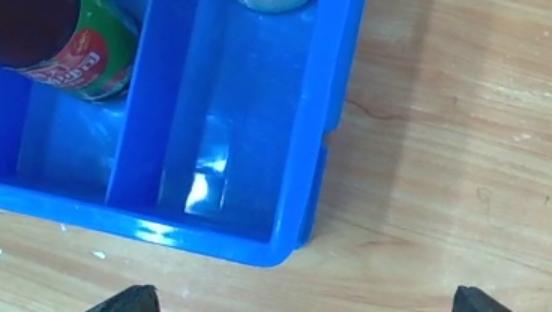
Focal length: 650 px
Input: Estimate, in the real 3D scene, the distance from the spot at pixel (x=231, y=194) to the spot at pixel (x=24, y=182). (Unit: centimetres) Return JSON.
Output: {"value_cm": 11.3}
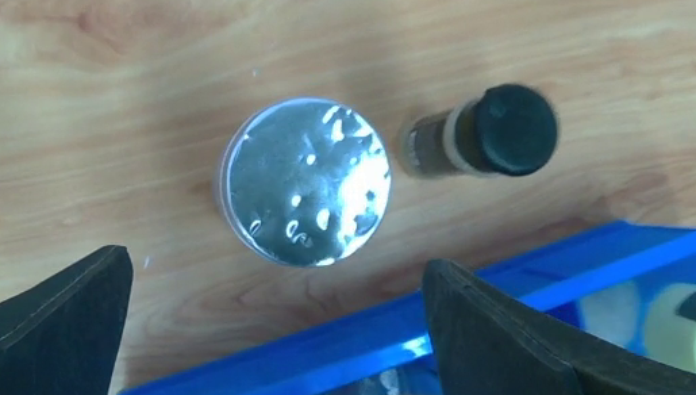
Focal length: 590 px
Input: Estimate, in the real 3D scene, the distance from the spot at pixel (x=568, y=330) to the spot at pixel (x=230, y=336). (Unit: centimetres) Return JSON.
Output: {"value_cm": 26.5}
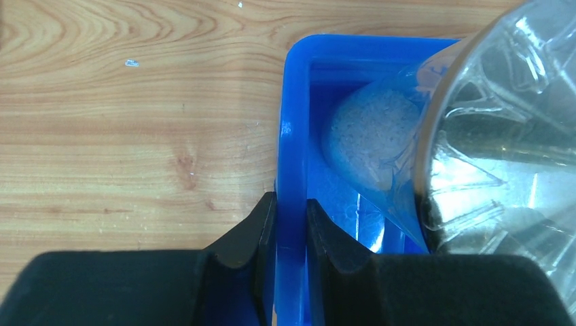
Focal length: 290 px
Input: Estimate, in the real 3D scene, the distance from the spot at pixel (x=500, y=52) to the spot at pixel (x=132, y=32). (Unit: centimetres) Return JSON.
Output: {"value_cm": 20.8}
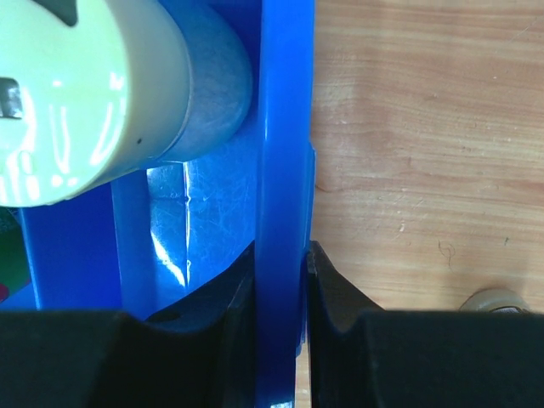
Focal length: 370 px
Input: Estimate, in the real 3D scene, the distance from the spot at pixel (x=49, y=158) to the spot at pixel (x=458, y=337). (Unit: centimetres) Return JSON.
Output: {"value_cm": 8.0}
